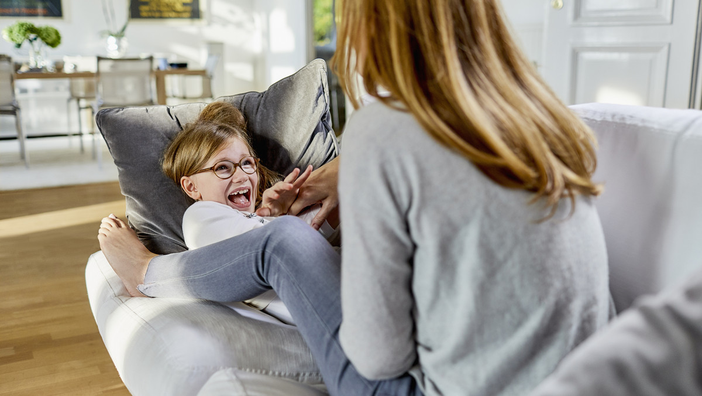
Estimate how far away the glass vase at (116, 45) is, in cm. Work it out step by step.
Edge pixels: (114, 36), (114, 58)
Physical span ≈ 20.3 cm
Apparent span = 58 − 36 = 22 px
Focal length ≈ 590 px
Distance from the camera = focal length × physical span ÷ apparent span = 590 × 20.3 ÷ 22 = 544.4 cm
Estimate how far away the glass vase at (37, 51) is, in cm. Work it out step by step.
Edge pixels: (36, 37), (37, 69)
Physical span ≈ 27.2 cm
Apparent span = √((37 − 36)² + (69 − 37)²) = 32 px
Distance from the camera = focal length × physical span ÷ apparent span = 590 × 27.2 ÷ 32 = 501.5 cm
